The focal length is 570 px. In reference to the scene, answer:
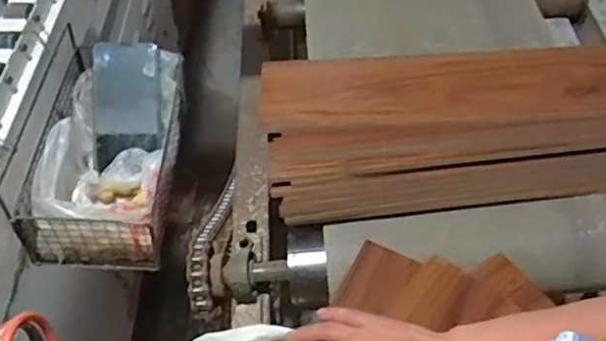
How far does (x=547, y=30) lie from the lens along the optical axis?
104.0 cm

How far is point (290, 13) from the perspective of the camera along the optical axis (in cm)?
106.0

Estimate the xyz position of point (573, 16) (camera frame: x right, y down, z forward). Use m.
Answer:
(0.519, -0.297, 1.085)

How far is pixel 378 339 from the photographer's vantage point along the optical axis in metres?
0.50

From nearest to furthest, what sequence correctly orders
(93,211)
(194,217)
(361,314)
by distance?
1. (361,314)
2. (93,211)
3. (194,217)

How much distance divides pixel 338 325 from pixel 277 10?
0.69 meters

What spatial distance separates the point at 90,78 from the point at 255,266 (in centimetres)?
31.1

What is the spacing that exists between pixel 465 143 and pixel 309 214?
0.20 m

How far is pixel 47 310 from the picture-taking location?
1.13 m

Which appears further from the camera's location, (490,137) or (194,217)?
(194,217)

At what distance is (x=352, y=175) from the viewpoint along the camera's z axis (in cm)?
67.1

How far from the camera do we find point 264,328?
69.0 cm

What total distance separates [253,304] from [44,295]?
58.2 centimetres

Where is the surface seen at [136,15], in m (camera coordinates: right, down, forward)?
(-0.381, -0.357, 1.352)

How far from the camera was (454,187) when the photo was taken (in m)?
0.69

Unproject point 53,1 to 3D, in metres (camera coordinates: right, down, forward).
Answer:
(-0.293, -0.198, 0.697)

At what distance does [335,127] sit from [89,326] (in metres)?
0.76

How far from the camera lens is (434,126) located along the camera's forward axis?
65.7cm

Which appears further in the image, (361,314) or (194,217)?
(194,217)

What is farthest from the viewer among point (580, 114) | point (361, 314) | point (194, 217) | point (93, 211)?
point (194, 217)

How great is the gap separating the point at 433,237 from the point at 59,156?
443 millimetres

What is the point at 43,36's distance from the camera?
66.2 cm

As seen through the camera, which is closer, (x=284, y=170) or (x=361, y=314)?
(x=361, y=314)
